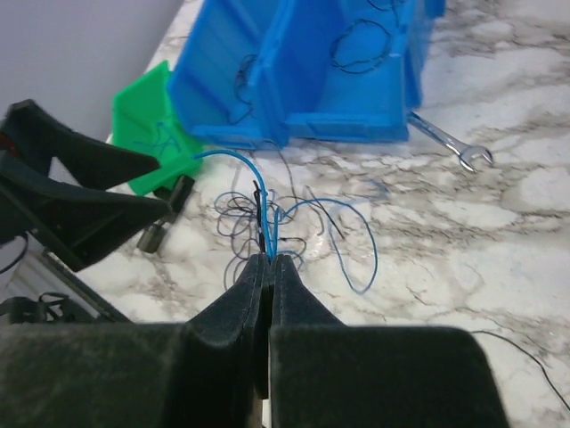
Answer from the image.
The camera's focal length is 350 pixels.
Prompt: Give the depth of pixel [518, 322] relative to the camera. [mm] Number only.
Response: 303

Prompt: Pixel [355, 116]: how much farther than pixel [22, 116] in mm? Number only.
Response: 89

Prompt: Say which is nearer to the lens: pixel [442, 307] or pixel [149, 200].
Response: pixel [149, 200]

Prompt: How far is pixel [442, 307] away from pixel [149, 200] in mm? Number only.
Response: 284

Prompt: Camera-to-pixel [86, 124] range in mm? Number only.
Response: 702

Prompt: Need depth of pixel [74, 259] from the camera. [mm] Number only.
Response: 262

